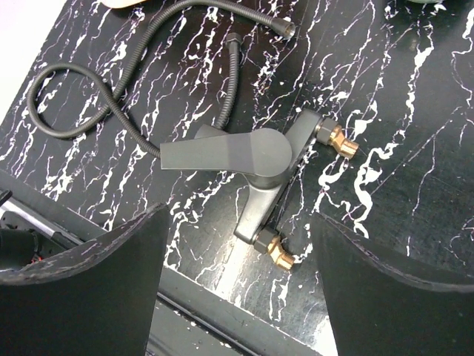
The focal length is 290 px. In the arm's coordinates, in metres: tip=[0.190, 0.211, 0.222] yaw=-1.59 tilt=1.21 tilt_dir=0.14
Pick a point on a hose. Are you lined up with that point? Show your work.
Hose: pixel (284, 27)
Where the gripper would land if lowered vertically: (306, 248)
Gap right in the picture ≈ -0.005 m
Gap up in the picture ≈ 0.299 m
Picture right, in the arm's axes = (cos(yaw), sin(yaw)) = (cos(-1.59), sin(-1.59)) = (-0.019, -1.000)
Picture up, in the arm's axes = (-sin(yaw), cos(yaw)) = (1.000, -0.019)
Move = gap right * picture right + gap up * picture up = -0.005 * (-0.019, -1.000) + 0.299 * (1.000, -0.019) = (0.299, -0.001) m
Goal = tip + move = (0.190, 0.211) + (0.299, -0.001) = (0.489, 0.210) m
Distance to move = sqrt(0.299^2 + (-0.001)^2) = 0.299 m
Lined up (within 0.02 m)? 0.299 >= 0.02, so no
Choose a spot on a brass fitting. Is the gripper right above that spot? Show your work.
Brass fitting: pixel (284, 259)
Where the gripper would land if lowered vertically: (306, 248)
Gap right in the picture ≈ -0.023 m
Gap up in the picture ≈ -0.012 m
Picture right, in the arm's axes = (cos(yaw), sin(yaw)) = (cos(-1.59), sin(-1.59)) = (-0.019, -1.000)
Picture up, in the arm's axes = (-sin(yaw), cos(yaw)) = (1.000, -0.019)
Move = gap right * picture right + gap up * picture up = -0.023 * (-0.019, -1.000) + (-0.012) * (1.000, -0.019) = (-0.012, 0.023) m
Goal = tip + move = (0.190, 0.211) + (-0.012, 0.023) = (0.178, 0.234) m
Distance to move = sqrt((-0.012)^2 + 0.023^2) = 0.026 m
Lined up (within 0.02 m)? 0.026 >= 0.02, so no
